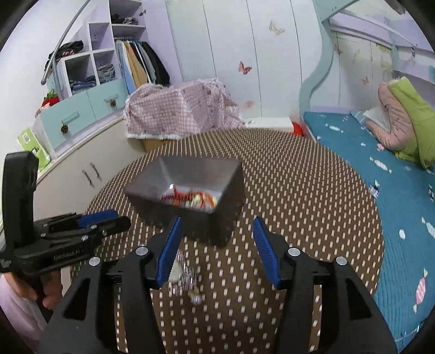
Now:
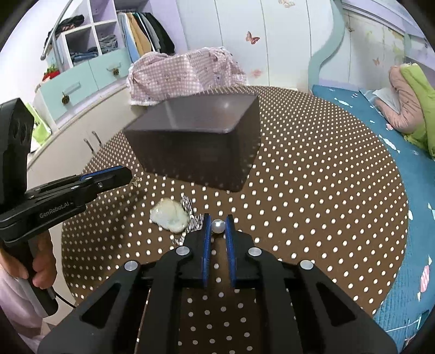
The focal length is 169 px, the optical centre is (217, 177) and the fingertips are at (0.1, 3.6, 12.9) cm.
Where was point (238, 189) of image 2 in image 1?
[224, 245]
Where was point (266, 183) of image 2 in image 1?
[247, 239]
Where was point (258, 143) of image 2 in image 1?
[243, 200]
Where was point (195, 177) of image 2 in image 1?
[187, 232]
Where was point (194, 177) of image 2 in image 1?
[187, 232]
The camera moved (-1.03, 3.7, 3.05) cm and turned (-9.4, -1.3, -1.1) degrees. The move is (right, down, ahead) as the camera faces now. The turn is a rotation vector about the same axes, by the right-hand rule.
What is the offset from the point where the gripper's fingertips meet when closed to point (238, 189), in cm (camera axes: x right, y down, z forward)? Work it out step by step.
Same point in image 1: (224, 245)
Lens distortion: too large to triangulate
Depth by eye ~ 16.5 cm
Right of the camera = (x - centre x) * depth / focal length = (238 - 217) * 16.5 / 169 = 2.1 cm
Down from the camera = (y - centre y) * depth / focal length = (189 - 177) * 16.5 / 169 = 1.2 cm
Offset = (right, down, depth) - fingertips = (2.1, 1.2, 16.5) - (0.1, 3.6, 12.9) = (2.0, -2.4, 3.6) cm
Between the fingers? no
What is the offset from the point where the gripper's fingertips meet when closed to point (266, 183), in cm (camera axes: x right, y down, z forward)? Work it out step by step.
Same point in image 1: (247, 239)
Lens distortion: too large to triangulate
Depth by eye ~ 16.9 cm
Right of the camera = (x - centre x) * depth / focal length = (266 - 217) * 16.9 / 169 = 4.9 cm
Down from the camera = (y - centre y) * depth / focal length = (183 - 177) * 16.9 / 169 = 0.6 cm
Offset = (right, down, depth) - fingertips = (4.9, 0.6, 16.9) - (0.1, 3.6, 12.9) = (4.8, -3.0, 4.0) cm
Between the fingers? no
